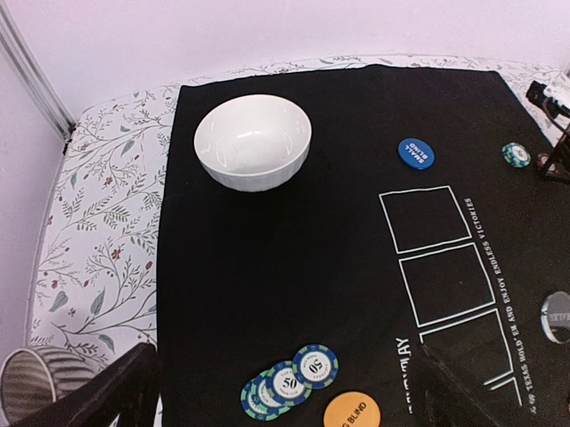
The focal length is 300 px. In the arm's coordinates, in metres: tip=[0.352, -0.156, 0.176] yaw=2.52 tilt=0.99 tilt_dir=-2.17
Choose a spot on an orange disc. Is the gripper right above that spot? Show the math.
Orange disc: pixel (353, 408)
Spot straight below the gripper: (290, 371)
Error right in the picture ≈ 0.052 m
Error up in the picture ≈ -0.037 m
Picture right, in the arm's axes = (cos(yaw), sin(yaw)) = (cos(2.52), sin(2.52)) = (-0.813, 0.582)
Picture up, in the arm's axes = (-sin(yaw), cos(yaw)) = (-0.582, -0.813)
Move = error right * picture right + error up * picture up = 0.052 * (-0.813, 0.582) + (-0.037) * (-0.582, -0.813) = (-0.021, 0.060) m
Target = tip + move = (0.352, -0.156) + (-0.021, 0.060) = (0.331, -0.096) m
Length of the move = sqrt((-0.021)^2 + 0.060^2) = 0.064 m
Lined up (within 0.02 m)? 0.064 >= 0.02, so no
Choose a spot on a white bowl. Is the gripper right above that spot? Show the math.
White bowl: pixel (252, 140)
Spot straight below the gripper: (290, 371)
Error right in the picture ≈ -0.040 m
Error up in the picture ≈ 0.242 m
Picture right, in the arm's axes = (cos(yaw), sin(yaw)) = (cos(2.52), sin(2.52)) = (-0.813, 0.582)
Picture up, in the arm's axes = (-sin(yaw), cos(yaw)) = (-0.582, -0.813)
Move = error right * picture right + error up * picture up = -0.040 * (-0.813, 0.582) + 0.242 * (-0.582, -0.813) = (-0.108, -0.220) m
Target = tip + move = (0.352, -0.156) + (-0.108, -0.220) = (0.244, -0.376) m
Length of the move = sqrt((-0.108)^2 + (-0.220)^2) = 0.245 m
Lined up (within 0.02 m)? 0.245 >= 0.02, so no
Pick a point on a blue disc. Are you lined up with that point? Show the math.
Blue disc: pixel (414, 151)
Spot straight below the gripper: (290, 371)
Error right in the picture ≈ 0.160 m
Error up in the picture ≈ 0.241 m
Picture right, in the arm's axes = (cos(yaw), sin(yaw)) = (cos(2.52), sin(2.52)) = (-0.813, 0.582)
Picture up, in the arm's axes = (-sin(yaw), cos(yaw)) = (-0.582, -0.813)
Move = error right * picture right + error up * picture up = 0.160 * (-0.813, 0.582) + 0.241 * (-0.582, -0.813) = (-0.270, -0.103) m
Target = tip + move = (0.352, -0.156) + (-0.270, -0.103) = (0.082, -0.259) m
Length of the move = sqrt((-0.270)^2 + (-0.103)^2) = 0.289 m
Lined up (within 0.02 m)? 0.289 >= 0.02, so no
